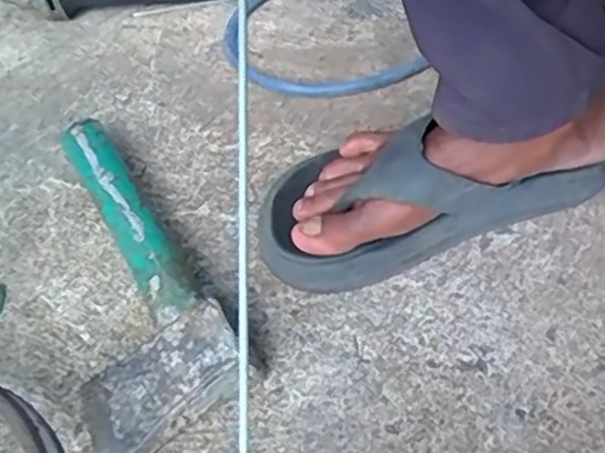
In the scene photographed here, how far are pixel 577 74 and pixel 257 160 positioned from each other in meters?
0.251

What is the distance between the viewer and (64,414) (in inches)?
16.18

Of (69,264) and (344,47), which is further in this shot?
(344,47)

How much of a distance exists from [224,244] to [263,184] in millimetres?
62

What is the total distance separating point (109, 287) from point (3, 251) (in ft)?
0.294

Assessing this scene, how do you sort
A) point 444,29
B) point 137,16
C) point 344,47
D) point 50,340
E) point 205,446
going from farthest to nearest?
point 137,16
point 344,47
point 50,340
point 205,446
point 444,29

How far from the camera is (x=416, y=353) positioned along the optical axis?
41.1cm

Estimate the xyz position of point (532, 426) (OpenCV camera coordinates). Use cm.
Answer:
(12.4, 10.7, 37.3)

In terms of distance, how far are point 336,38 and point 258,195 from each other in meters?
0.213

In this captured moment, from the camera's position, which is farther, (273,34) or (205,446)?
(273,34)

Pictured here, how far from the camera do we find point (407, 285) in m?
0.442

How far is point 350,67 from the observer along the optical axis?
23.60 inches

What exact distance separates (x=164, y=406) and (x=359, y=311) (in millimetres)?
127

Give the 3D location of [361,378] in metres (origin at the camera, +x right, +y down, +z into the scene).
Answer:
(0.035, 0.086, 0.405)

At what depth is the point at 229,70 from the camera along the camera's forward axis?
0.620 metres

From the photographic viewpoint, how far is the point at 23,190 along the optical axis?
1.761 ft

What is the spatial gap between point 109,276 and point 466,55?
0.276 metres

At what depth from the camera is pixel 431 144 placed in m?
0.424

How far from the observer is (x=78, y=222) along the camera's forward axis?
1.672 feet

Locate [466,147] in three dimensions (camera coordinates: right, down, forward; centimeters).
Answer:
(10.1, -4.9, 41.5)

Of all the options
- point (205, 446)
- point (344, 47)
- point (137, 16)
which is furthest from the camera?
point (137, 16)

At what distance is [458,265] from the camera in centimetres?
44.9
